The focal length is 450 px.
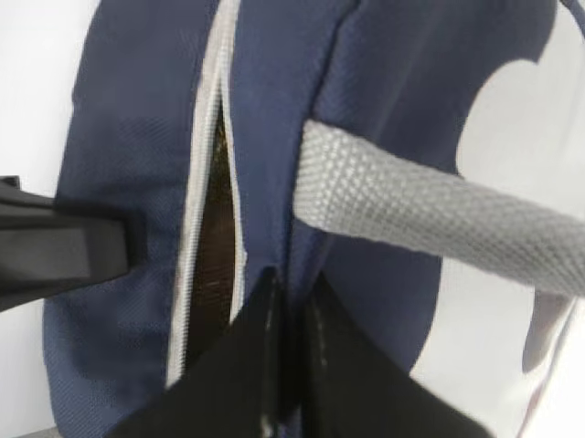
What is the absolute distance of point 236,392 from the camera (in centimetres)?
6.6

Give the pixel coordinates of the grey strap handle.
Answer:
[430,214]

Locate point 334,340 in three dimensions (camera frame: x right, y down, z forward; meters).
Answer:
(0.007, 0.025, 0.081)

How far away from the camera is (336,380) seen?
69 millimetres

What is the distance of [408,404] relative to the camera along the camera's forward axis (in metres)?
0.06

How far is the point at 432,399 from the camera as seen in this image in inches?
2.53

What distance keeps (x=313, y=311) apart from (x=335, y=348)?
13 mm

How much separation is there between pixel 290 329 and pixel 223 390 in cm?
3.3

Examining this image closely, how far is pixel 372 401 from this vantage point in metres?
0.06

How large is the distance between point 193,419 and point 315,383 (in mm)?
20

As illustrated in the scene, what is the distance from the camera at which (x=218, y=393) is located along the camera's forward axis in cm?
6.5

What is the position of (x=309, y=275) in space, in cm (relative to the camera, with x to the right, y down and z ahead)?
(0.3, 1.6, 9.7)

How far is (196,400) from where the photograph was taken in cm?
6.4

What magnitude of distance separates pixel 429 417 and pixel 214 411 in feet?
0.09

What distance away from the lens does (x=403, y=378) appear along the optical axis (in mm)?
70
